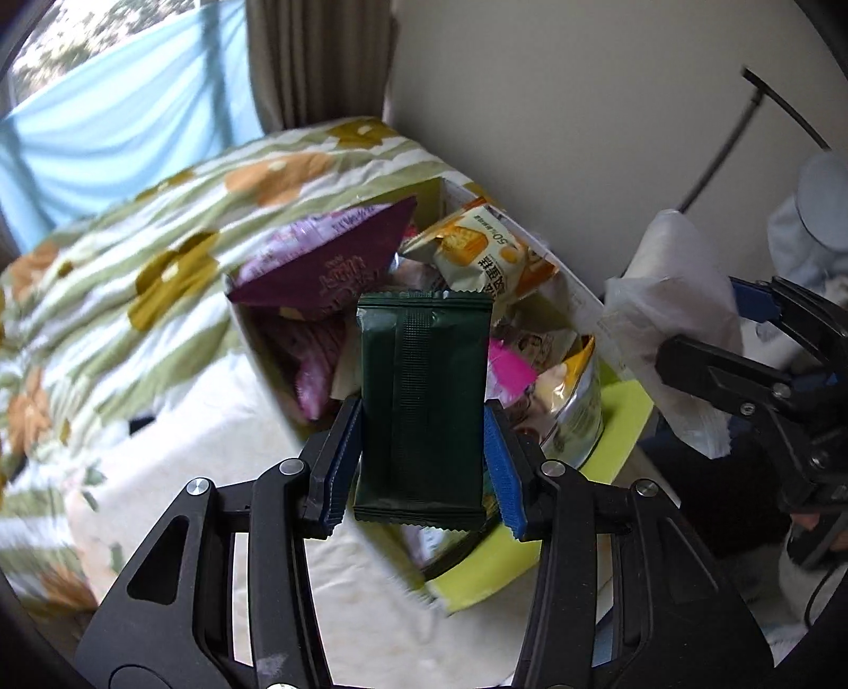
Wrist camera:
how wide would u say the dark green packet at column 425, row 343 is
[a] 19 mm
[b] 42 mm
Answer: [b]
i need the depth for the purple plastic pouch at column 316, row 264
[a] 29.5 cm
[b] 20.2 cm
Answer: [b]
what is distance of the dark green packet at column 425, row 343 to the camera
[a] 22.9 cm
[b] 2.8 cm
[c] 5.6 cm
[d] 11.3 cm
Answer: [d]
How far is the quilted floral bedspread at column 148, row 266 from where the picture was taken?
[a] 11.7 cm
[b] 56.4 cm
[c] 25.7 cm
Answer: [b]
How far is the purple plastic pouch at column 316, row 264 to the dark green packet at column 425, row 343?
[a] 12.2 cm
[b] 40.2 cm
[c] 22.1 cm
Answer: [a]
